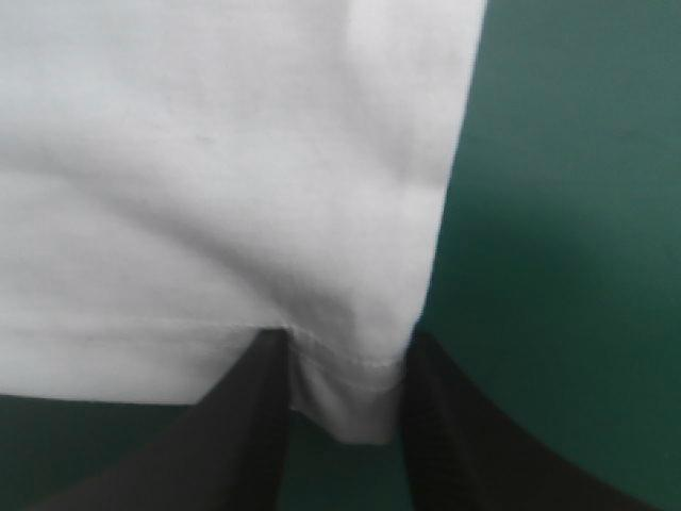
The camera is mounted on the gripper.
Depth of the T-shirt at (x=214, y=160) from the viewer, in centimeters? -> Somewhere near 10.3 centimeters.
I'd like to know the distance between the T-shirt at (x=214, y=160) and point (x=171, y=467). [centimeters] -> I get 5.6 centimeters.
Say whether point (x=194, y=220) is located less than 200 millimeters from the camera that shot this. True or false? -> true
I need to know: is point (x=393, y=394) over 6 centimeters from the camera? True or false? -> true
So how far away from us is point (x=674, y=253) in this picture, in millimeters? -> Roughly 110 millimeters.
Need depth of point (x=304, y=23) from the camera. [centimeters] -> 9.5 centimeters.
